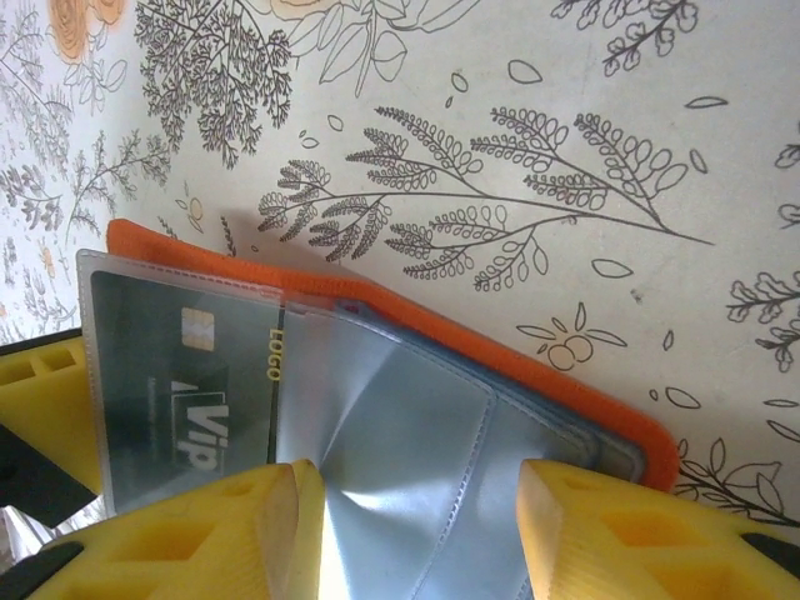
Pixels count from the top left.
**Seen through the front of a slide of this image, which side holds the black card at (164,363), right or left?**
left

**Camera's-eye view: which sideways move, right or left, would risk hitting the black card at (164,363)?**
left

